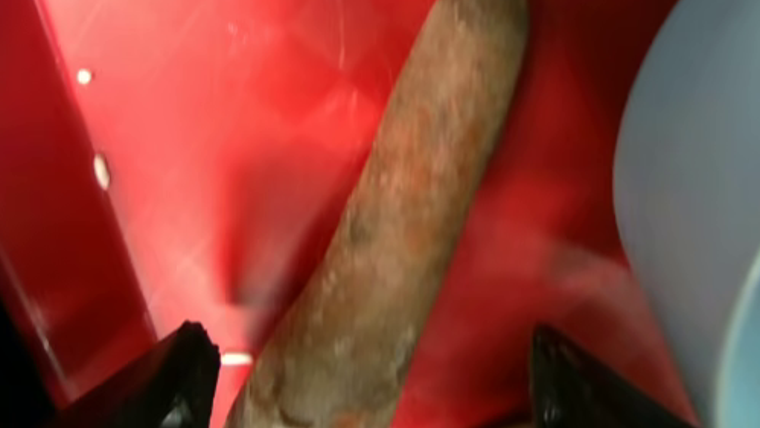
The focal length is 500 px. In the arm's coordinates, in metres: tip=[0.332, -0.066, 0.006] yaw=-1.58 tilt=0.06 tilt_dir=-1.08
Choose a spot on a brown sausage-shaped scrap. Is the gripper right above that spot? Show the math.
Brown sausage-shaped scrap: at (319, 398)
Spot straight below the gripper: (367, 348)
Gap right in the image ≈ -0.008 m
Gap up in the image ≈ 0.002 m
Image right, in the arm's axes = (cos(yaw), sin(yaw)) = (cos(-1.58), sin(-1.58)) = (-0.009, -1.000)
Image up, in the arm's axes = (-sin(yaw), cos(yaw)) = (1.000, -0.009)
Move = gap right × image right + gap up × image up = -0.008 × (-0.009, -1.000) + 0.002 × (1.000, -0.009) = (0.002, 0.008) m
New position = tip + move = (0.332, -0.066) + (0.002, 0.008) = (0.334, -0.058) m
Length of the move = √(0.002² + 0.008²) = 0.008 m
Lined up (within 0.02 m)? 0.008 < 0.02, so yes
